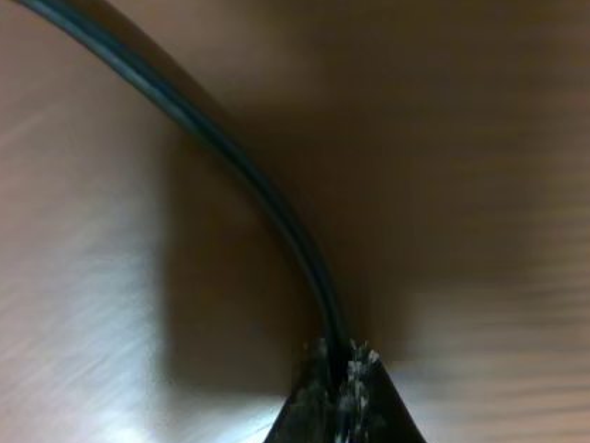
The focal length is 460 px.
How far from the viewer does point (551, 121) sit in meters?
0.089

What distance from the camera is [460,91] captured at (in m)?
0.088

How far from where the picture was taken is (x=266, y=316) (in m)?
0.096

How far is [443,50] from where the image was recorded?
0.087 m

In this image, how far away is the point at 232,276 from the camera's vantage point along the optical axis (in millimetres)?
95

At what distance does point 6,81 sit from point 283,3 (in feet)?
0.173

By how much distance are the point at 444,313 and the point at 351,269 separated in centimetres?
2.3

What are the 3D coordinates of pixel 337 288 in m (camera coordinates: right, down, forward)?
(0.009, 0.014, 0.095)

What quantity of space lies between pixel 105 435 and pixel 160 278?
3.8 cm

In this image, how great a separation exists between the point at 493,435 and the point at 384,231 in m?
0.056

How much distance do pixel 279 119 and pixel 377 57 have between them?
0.022 meters

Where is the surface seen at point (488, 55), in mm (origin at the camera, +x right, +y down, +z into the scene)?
(38, -32, 87)

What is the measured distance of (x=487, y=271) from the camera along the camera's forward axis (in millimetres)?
95

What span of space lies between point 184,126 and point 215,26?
1.9 centimetres

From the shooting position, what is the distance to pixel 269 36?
86 millimetres

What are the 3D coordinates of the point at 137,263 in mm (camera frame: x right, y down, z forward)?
(-31, 9, 94)

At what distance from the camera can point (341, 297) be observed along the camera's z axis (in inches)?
3.75

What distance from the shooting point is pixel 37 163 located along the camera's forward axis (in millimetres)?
91
